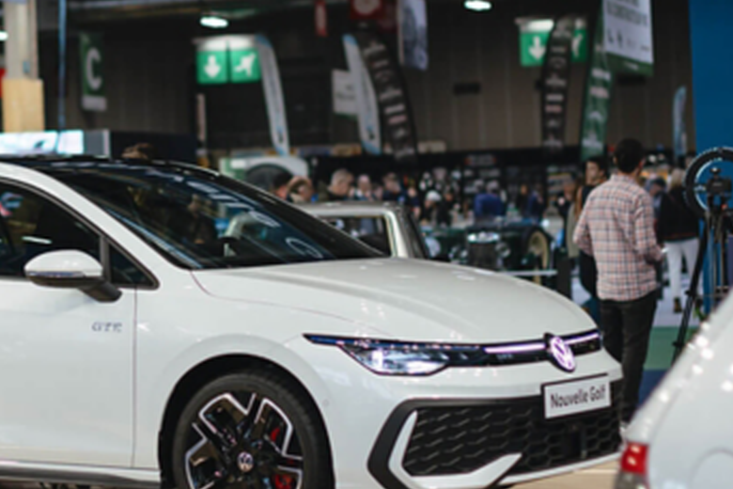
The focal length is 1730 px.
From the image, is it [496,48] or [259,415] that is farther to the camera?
[496,48]

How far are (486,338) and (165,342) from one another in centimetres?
113

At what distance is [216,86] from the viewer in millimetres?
46490

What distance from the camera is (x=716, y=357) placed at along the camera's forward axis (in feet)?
9.80

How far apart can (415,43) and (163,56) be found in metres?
14.5

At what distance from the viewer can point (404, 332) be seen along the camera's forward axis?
5959mm

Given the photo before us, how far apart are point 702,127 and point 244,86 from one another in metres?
37.0

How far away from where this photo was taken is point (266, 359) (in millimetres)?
6056

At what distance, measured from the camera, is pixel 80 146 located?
20684 mm

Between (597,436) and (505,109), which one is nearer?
(597,436)

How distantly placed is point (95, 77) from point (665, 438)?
1163 inches

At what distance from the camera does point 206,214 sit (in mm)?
6786

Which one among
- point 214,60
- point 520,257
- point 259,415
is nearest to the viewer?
point 259,415

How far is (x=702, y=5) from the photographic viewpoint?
9.82 meters

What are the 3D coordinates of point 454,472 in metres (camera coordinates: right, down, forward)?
(0.29, 0.78, 5.98)

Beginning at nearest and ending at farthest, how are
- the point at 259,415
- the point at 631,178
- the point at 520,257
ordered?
1. the point at 259,415
2. the point at 631,178
3. the point at 520,257

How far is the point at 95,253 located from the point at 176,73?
133 feet

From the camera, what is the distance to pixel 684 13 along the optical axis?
41.6 meters

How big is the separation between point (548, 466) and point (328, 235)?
1.44 m

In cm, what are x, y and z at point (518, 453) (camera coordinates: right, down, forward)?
(52, 72, 610)

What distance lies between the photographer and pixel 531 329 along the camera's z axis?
6261mm

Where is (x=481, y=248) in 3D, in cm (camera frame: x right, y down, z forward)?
(109, 4, 1661)

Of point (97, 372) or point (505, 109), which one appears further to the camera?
point (505, 109)
